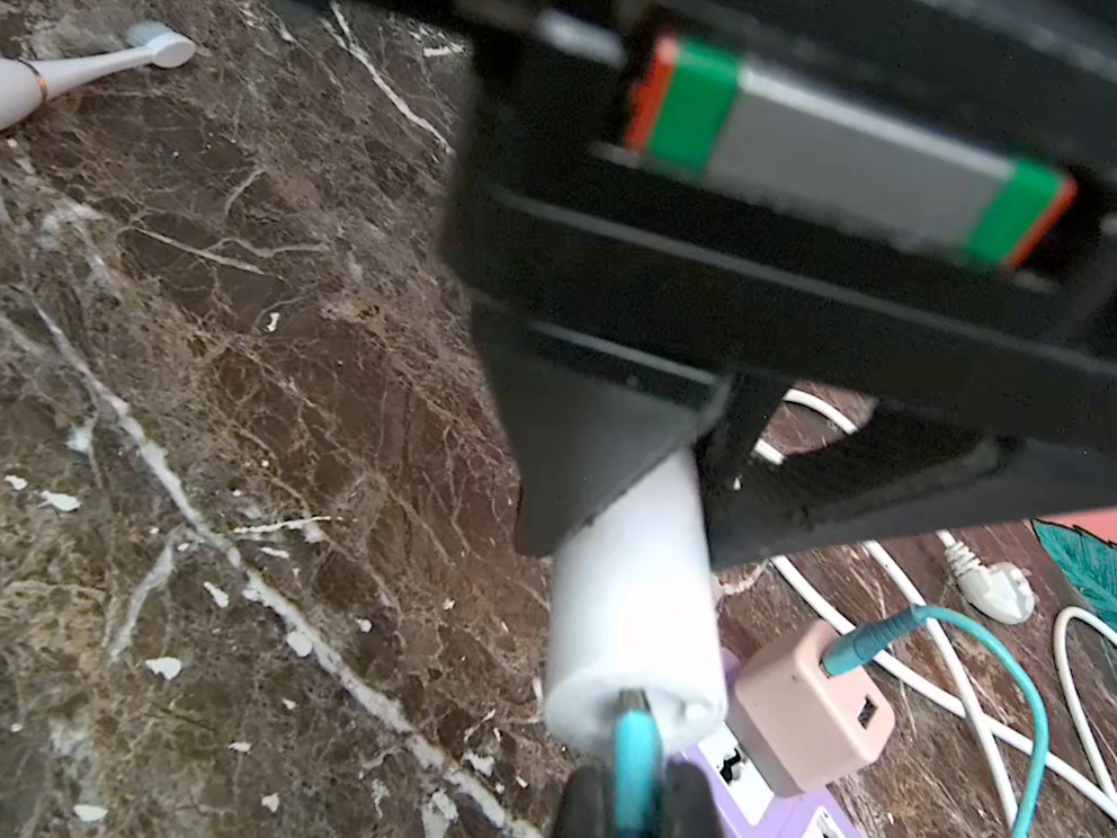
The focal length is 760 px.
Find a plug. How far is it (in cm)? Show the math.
Location: (811, 720)
Opposite edges: (748, 754), (866, 671)
Size in the image = √((866 − 748)² + (754 − 671)²) = 144 px
Actual size ≈ 5.0 cm
Depth = focal length × actual size ÷ size in the image = 760 × 5.0 ÷ 144 = 26.4 cm
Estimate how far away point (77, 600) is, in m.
0.205
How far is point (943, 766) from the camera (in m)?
0.377
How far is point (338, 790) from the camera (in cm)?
21.6
